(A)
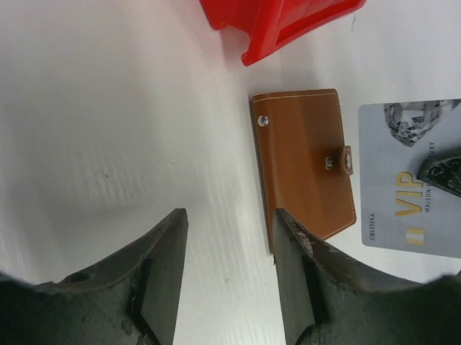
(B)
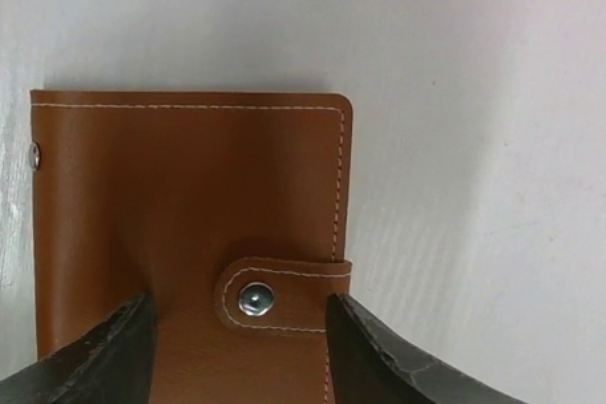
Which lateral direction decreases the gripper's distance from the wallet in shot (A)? Right
